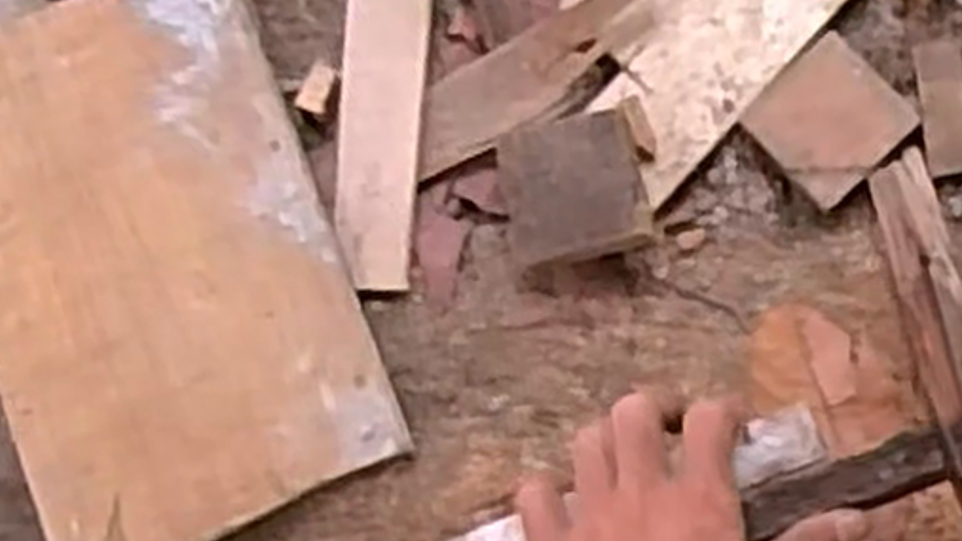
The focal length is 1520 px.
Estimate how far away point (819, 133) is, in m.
0.69
